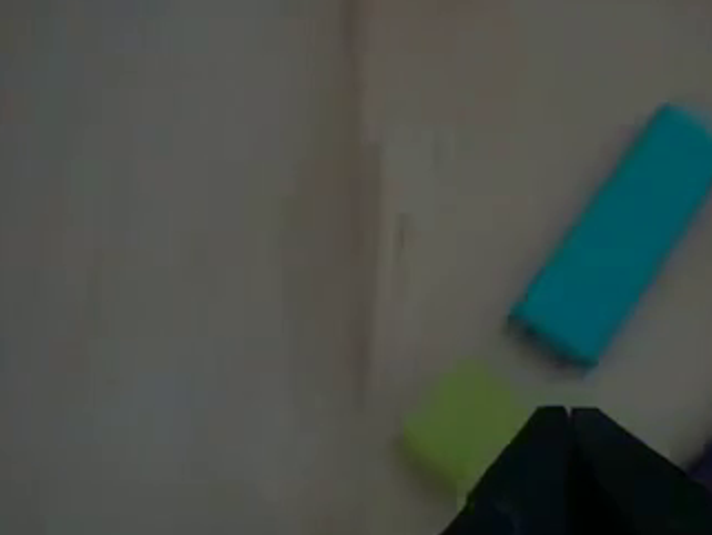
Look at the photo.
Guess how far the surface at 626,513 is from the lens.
About 65 mm.

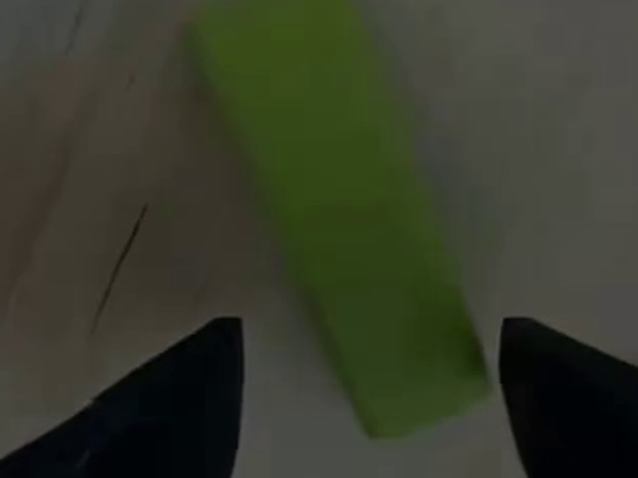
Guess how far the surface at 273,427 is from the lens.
About 127 mm.

